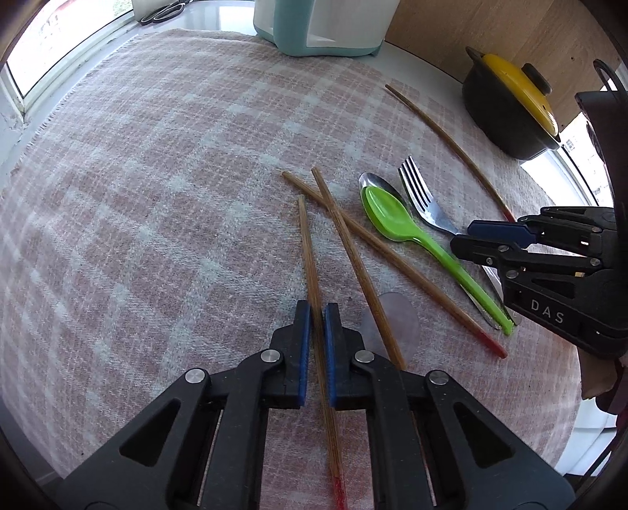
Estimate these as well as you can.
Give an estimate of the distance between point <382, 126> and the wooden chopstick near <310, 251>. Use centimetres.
13 centimetres.
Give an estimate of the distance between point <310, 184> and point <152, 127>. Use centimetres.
14 centimetres.
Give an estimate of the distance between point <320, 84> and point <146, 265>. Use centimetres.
21 centimetres.
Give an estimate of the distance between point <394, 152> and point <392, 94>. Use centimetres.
9 centimetres.
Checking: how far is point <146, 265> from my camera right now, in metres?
0.12 metres.
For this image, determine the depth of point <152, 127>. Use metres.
0.14 metres.
